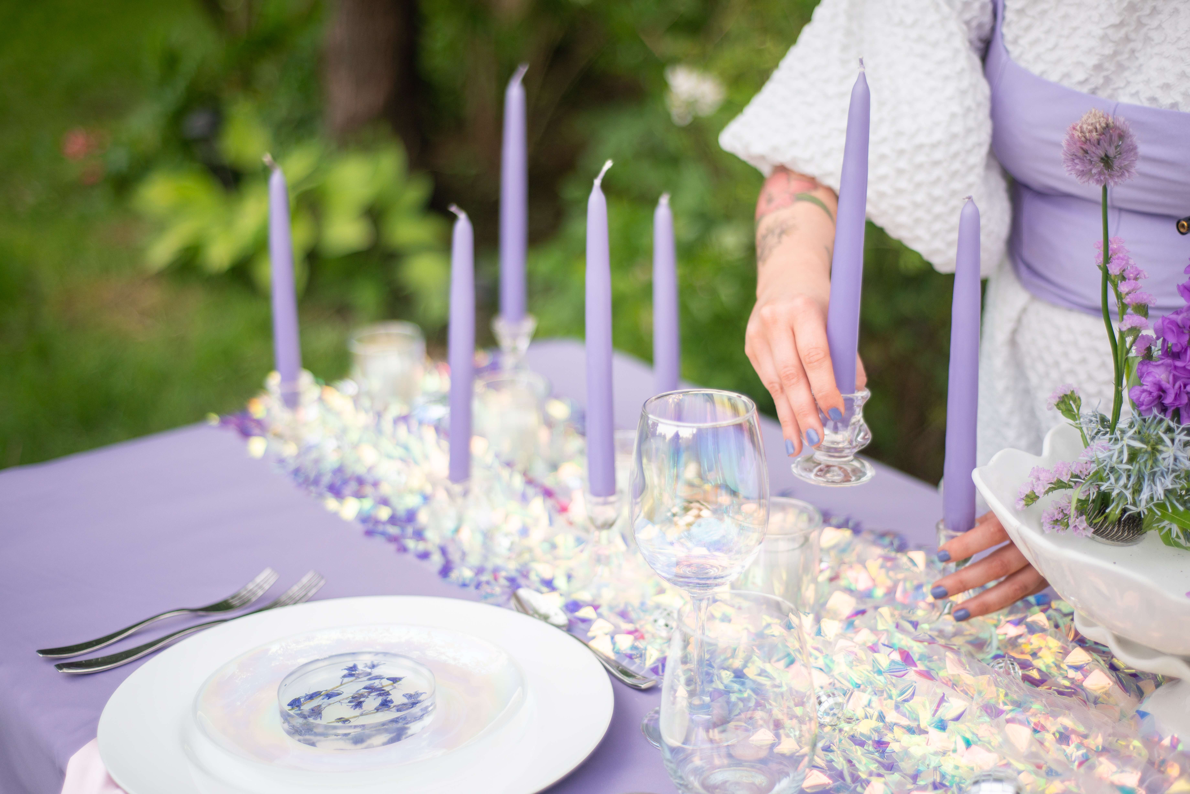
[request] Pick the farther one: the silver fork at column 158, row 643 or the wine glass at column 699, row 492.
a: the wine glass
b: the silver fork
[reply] b: the silver fork
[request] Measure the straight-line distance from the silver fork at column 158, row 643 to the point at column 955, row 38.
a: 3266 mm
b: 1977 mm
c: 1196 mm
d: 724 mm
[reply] d: 724 mm
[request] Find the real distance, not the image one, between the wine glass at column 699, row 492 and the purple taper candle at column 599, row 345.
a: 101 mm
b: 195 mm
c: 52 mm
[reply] b: 195 mm
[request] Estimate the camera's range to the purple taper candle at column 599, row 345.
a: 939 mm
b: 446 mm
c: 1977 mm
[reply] a: 939 mm
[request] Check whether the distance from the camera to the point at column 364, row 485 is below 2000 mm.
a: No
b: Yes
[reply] b: Yes
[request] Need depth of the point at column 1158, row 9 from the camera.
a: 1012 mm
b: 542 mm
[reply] a: 1012 mm
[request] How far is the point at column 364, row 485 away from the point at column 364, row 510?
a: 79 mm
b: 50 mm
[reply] b: 50 mm
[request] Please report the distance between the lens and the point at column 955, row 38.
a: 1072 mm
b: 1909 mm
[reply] a: 1072 mm
